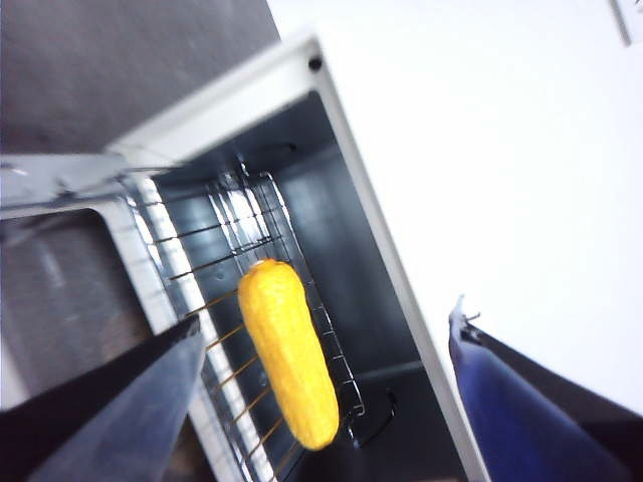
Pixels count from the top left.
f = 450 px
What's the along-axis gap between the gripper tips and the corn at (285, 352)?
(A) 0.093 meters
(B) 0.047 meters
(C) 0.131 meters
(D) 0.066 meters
(C) 0.131 meters
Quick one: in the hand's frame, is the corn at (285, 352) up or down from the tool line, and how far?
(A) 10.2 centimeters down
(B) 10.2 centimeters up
(A) 10.2 centimeters down
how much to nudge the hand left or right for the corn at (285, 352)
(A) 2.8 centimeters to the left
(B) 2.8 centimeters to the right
(A) 2.8 centimeters to the left
